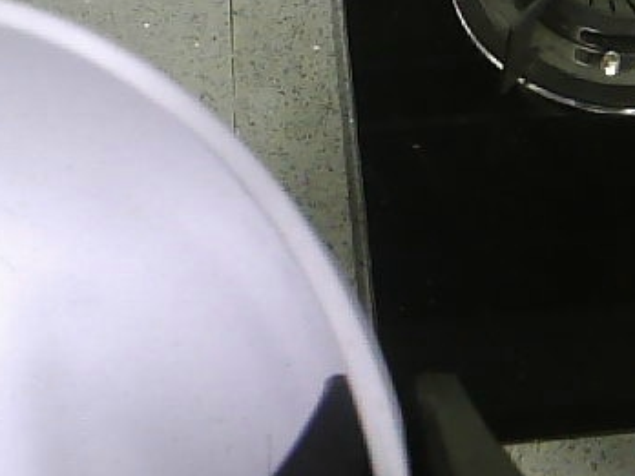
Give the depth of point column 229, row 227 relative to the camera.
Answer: 0.143 m
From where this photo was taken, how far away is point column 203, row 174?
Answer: 0.140 m
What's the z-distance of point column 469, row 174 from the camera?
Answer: 0.428 m
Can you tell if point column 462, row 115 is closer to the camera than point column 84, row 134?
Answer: No
